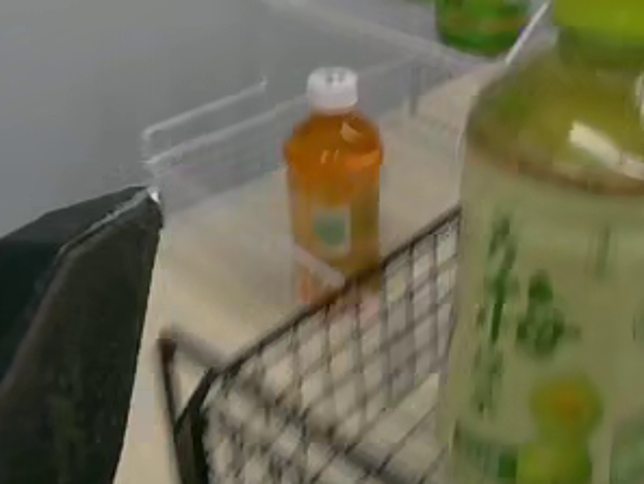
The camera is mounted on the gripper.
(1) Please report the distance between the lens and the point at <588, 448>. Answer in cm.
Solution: 22.2cm
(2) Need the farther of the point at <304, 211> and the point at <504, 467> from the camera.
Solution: The point at <304, 211>
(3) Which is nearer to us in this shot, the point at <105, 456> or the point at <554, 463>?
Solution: The point at <105, 456>
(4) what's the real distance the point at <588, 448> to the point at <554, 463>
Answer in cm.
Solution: 1.0cm
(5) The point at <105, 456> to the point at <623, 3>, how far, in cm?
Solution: 15.7cm
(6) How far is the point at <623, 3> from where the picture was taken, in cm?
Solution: 18.8cm
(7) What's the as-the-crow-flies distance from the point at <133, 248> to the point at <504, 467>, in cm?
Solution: 16.4cm
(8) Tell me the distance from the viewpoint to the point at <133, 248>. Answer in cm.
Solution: 9.1cm
